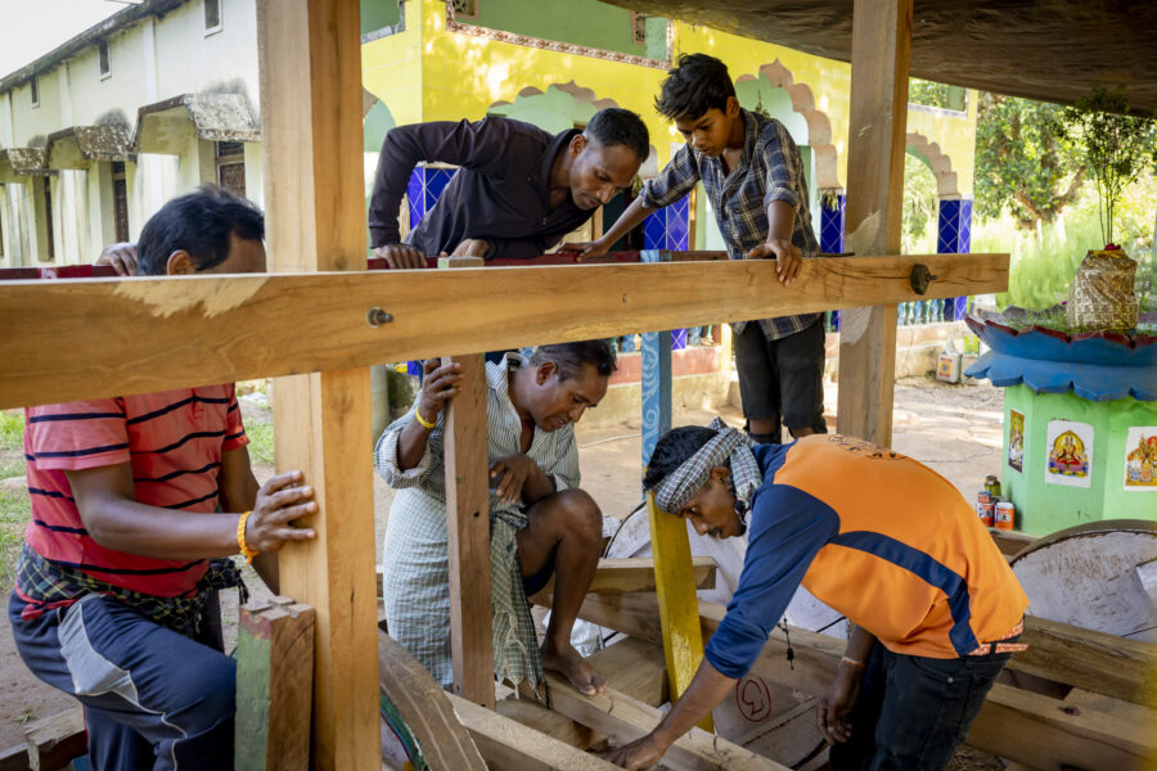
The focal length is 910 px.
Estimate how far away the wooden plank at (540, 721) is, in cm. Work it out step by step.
Endpoints: (498, 700), (595, 744)
Physical size ≈ 29.9 cm
Size in the image = √((595 − 498)² + (744 − 700)²) = 107 px
Depth = focal length × physical size / size in the image = 910 × 29.9 / 107 = 254.3 cm
